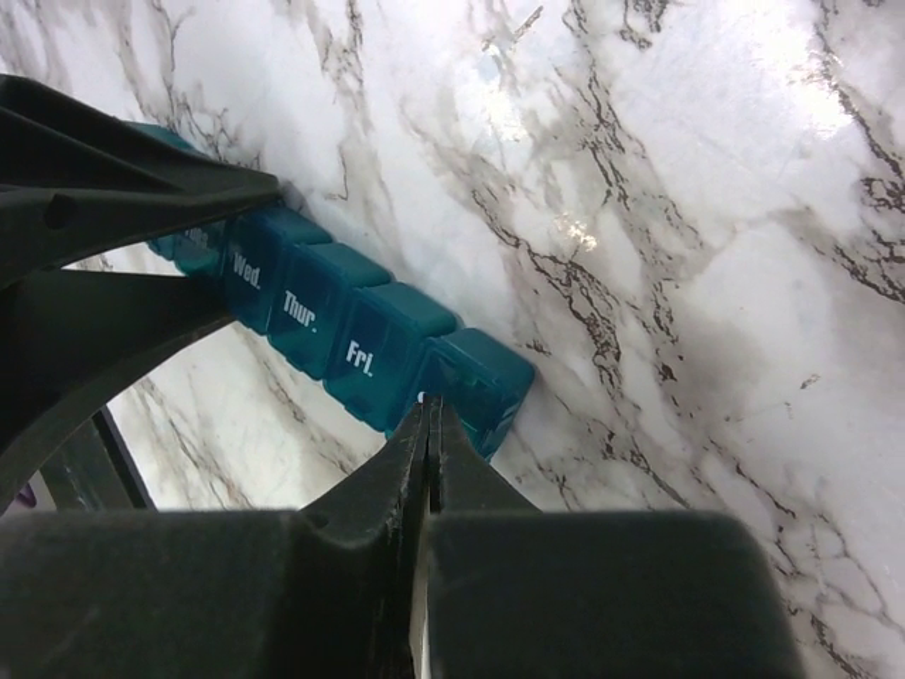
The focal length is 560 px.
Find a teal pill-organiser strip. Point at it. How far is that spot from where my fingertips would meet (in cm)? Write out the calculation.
Where the fingertips would meet: at (433, 416), depth ≈ 14.9 cm
Teal pill-organiser strip: at (385, 345), depth ≈ 16.0 cm
Forward = object depth − fingertip depth = 16.0 − 14.9 = 1.1 cm
Right of the fingertips ≈ -1.4 cm
Down from the fingertips ≈ -1.9 cm
Distance = √(forward² + right² + down²) = √(1.1² + (-1.4)² + (-1.9)²) = 2.6 cm
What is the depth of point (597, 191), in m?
0.14
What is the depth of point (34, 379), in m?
0.15
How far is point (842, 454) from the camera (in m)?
0.12
